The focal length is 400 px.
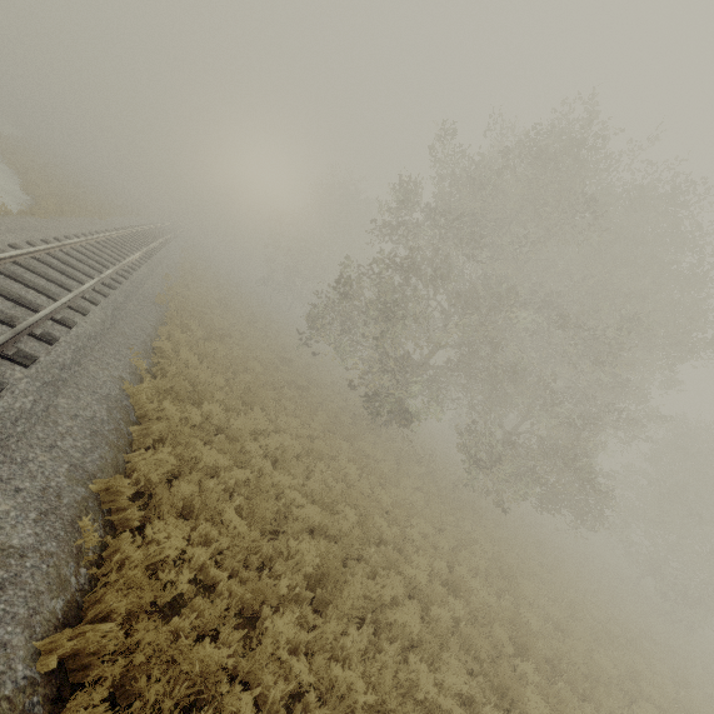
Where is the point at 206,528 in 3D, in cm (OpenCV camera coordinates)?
(-231, 264, 608)

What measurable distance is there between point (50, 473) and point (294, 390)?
11.5m

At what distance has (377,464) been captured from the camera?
1516 cm

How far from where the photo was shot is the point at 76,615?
395 centimetres

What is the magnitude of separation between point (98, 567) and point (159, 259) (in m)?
23.1

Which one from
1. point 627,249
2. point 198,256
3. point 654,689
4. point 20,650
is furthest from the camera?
point 198,256

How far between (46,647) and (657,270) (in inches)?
897

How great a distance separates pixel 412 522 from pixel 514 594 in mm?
3673

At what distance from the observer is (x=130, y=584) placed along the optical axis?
14.0ft

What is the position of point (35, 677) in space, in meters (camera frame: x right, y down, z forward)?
(-2.63, 2.62, 3.19)

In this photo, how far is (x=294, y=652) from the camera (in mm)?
5330

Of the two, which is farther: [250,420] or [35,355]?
[250,420]

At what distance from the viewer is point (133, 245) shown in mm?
22089

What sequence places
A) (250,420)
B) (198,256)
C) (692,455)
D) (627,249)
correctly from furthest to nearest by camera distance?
1. (198,256)
2. (692,455)
3. (627,249)
4. (250,420)

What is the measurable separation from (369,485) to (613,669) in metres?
7.90

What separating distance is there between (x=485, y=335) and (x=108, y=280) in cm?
1458

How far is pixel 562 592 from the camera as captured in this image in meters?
15.1

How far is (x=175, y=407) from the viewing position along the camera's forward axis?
7934mm

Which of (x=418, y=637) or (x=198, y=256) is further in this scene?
(x=198, y=256)

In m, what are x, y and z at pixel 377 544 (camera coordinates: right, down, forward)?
(0.48, 4.59, 9.66)

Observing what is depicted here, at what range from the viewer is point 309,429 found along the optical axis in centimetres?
1368

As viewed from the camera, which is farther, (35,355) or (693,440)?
(693,440)
